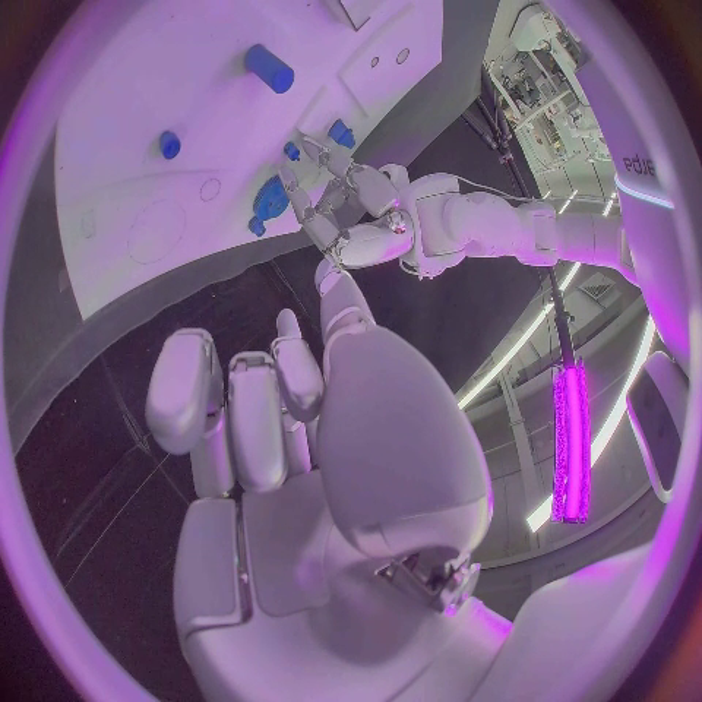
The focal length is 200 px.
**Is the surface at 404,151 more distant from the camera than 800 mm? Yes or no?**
No

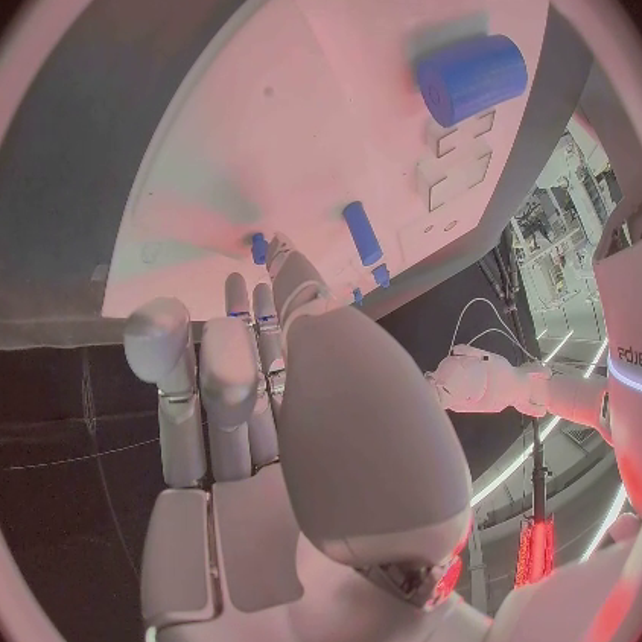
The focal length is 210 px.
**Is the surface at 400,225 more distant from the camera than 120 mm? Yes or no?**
Yes

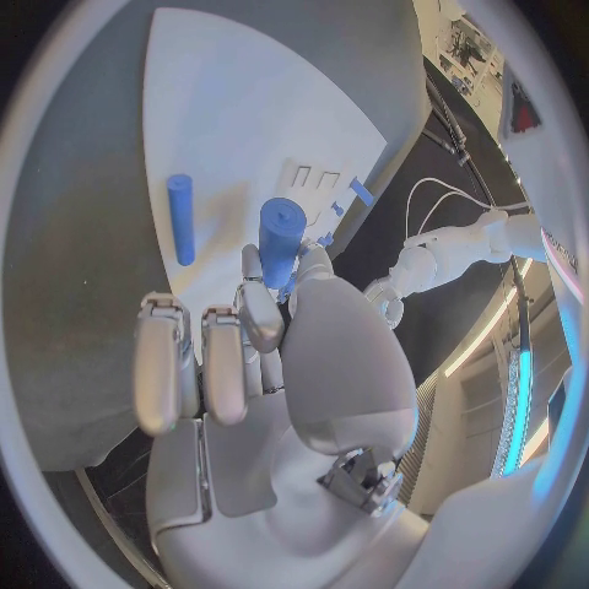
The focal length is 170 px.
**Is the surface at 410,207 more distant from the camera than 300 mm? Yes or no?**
Yes

